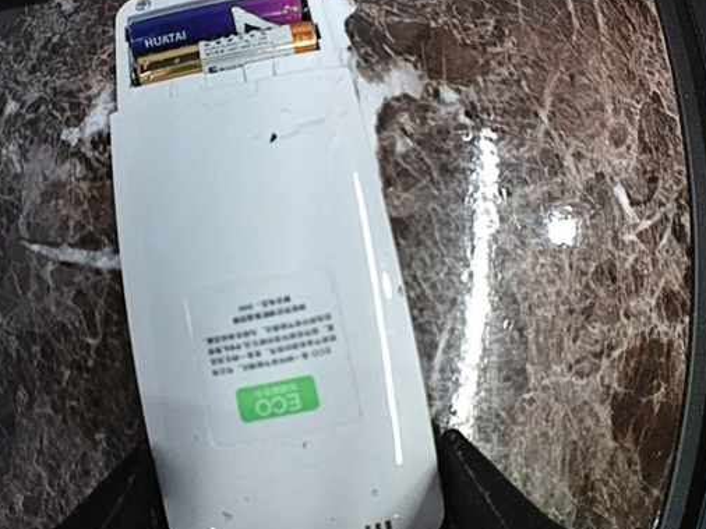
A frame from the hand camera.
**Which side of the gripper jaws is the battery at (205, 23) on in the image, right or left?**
left

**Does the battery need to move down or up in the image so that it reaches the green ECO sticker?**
down

